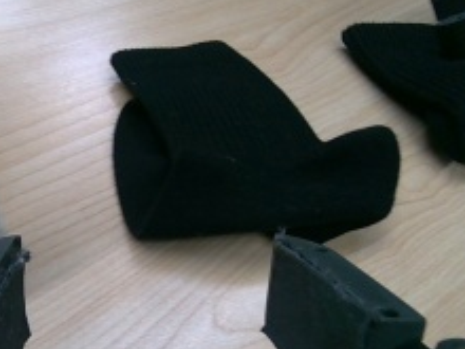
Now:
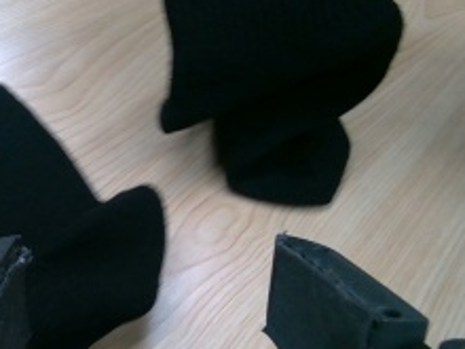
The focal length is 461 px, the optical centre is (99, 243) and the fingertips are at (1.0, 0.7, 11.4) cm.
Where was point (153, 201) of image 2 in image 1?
[389, 138]
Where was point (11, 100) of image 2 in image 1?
[235, 55]
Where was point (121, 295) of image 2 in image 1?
[357, 204]
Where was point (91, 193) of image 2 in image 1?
[314, 134]
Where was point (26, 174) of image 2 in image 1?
[261, 110]
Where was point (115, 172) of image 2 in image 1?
[326, 124]
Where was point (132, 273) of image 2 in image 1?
[371, 187]
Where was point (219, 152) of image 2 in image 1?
[421, 121]
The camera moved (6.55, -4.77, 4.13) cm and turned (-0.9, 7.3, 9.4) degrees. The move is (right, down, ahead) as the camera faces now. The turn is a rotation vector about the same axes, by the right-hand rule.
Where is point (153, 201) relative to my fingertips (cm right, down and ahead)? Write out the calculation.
Same point in image 1: (389, 138)
Lens distortion: small
Corrected for the turn = (389, 138) rotated by (0.9, -7.3, -9.4) degrees = (294, 99)
Shift in x = 294 - 153 = 141 px
Pixels from centre = 294 - 99 = 195 px
Depth = (focal length × move right - pixels from centre × move ahead) / shift = (461 × 6.55 - 195 × 4.13) / 141 = (3019.55 - 805.35) / 141 = 2214.2 / 141 = 15.7 cm
Right of the camera = (x - centre x) × depth / focal length = (153 - 99) × 15.7 / 461 = 1.8 cm
Down from the camera = (y - centre y) × depth / focal length = (201 - 243) × 15.7 / 461 = -1.4 cm
From the fingertips = (right, down, depth) - fingertips = (1.8, -1.4, 15.7) - (1.0, 0.7, 11.4) = (0.8, -2.1, 4.3) cm
If I closed now, would that point be between the fingertips? no
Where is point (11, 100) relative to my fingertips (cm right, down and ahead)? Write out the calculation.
Same point in image 1: (235, 55)
Lens distortion: small
Corrected for the turn = (235, 55) rotated by (0.9, -7.3, -9.4) degrees = (142, 37)
Shift in x = 142 - 11 = 131 px
Pixels from centre = 142 - 99 = 43 px
Depth = (focal length × move right - pixels from centre × move ahead) / shift = (461 × 6.55 - 43 × 4.13) / 131 = (3019.55 - 177.59) / 131 = 2841.96 / 131 = 21.7 cm
Right of the camera = (x - centre x) × depth / focal length = (11 - 99) × 21.7 / 461 = -4.1 cm
Down from the camera = (y - centre y) × depth / focal length = (100 - 243) × 21.7 / 461 = -6.7 cm
From the fingertips = (right, down, depth) - fingertips = (-4.1, -6.7, 21.7) - (1.0, 0.7, 11.4) = (-5.1, -7.4, 10.3) cm
If I closed now, would that point be between the fingertips? no
